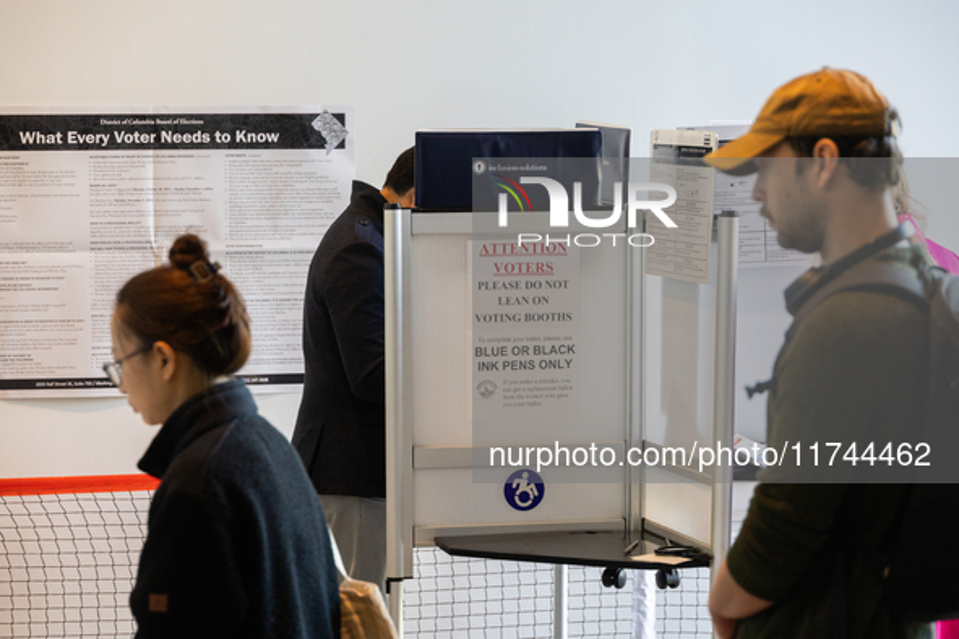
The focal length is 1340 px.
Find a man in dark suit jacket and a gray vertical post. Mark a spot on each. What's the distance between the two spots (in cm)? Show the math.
Man in dark suit jacket: at (351, 372), depth: about 287.8 cm
Gray vertical post: at (396, 403), depth: about 262.3 cm
Offset in the image plane: about 12.4 cm
Depth offset = 287.8 - 262.3 = 25.5 cm
Distance = sqrt(offset in the image plane^2 + depth offset^2) = sqrt(12.4^2 + 25.5^2) = 28.4 cm
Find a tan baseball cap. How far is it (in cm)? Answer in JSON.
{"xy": [810, 117], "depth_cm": 194.4}
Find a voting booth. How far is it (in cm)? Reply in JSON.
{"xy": [555, 388], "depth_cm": 269.0}
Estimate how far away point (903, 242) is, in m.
1.93
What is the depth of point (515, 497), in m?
2.70
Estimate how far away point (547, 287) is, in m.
2.66
